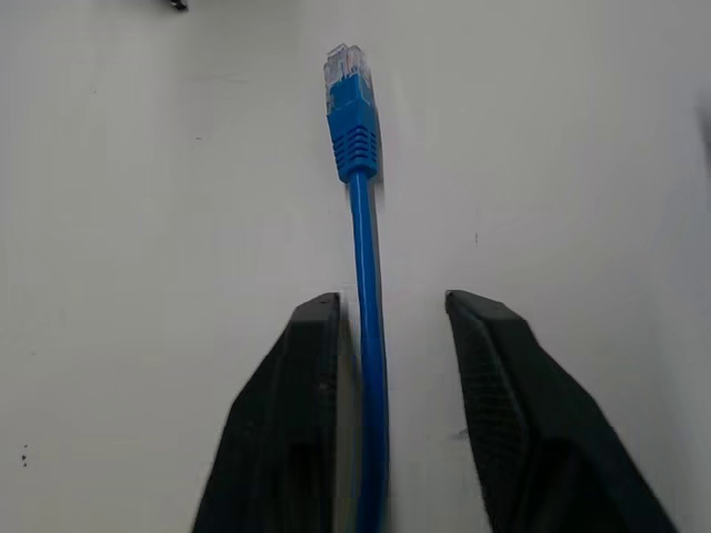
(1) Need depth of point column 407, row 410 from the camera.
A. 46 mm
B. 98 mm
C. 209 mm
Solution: B
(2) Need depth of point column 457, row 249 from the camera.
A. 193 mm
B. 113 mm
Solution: B
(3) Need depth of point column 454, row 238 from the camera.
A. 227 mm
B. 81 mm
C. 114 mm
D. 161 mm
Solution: C
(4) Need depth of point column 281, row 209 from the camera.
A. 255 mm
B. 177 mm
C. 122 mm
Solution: C
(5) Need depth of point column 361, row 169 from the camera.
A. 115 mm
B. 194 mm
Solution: A
